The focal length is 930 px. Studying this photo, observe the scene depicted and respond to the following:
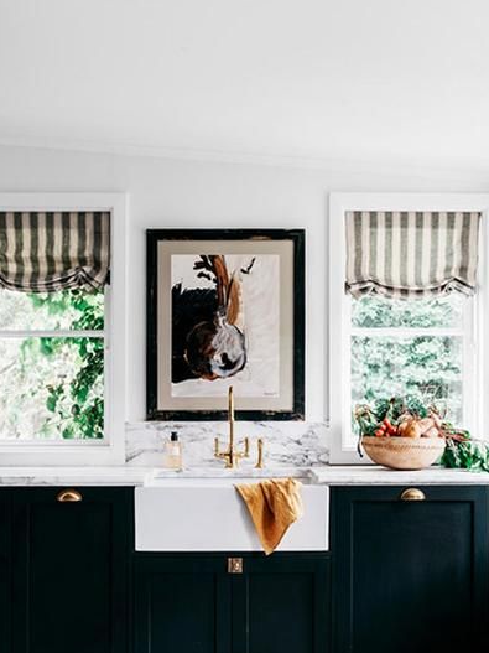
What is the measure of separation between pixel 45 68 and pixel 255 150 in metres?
1.22

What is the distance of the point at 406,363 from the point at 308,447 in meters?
0.65

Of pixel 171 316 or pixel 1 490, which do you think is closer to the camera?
pixel 1 490

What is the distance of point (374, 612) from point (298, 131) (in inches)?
82.8

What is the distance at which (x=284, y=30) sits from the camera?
3.16 metres

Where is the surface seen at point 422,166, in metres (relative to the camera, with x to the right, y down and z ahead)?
(0.86, -0.76, 4.58)

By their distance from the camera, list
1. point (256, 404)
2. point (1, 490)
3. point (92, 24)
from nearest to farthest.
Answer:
1. point (92, 24)
2. point (1, 490)
3. point (256, 404)

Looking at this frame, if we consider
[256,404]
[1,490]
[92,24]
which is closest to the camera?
[92,24]

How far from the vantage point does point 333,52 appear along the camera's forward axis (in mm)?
3343

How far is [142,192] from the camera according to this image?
4517 millimetres

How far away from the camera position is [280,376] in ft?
14.6

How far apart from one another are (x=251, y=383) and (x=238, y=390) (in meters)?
0.07

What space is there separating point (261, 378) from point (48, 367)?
1037mm

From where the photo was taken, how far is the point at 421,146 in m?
4.32

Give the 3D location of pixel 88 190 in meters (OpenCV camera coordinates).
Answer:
(-0.75, -0.65, 4.50)

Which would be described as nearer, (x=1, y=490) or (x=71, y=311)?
(x=1, y=490)

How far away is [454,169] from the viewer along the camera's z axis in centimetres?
459

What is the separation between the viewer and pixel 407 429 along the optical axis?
4125mm

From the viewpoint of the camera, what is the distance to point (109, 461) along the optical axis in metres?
4.38

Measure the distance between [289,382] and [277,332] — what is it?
244 millimetres

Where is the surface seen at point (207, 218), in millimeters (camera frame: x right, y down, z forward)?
(-179, -511, 4520)

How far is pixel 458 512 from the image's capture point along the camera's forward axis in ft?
12.5

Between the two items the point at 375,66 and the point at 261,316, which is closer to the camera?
the point at 375,66
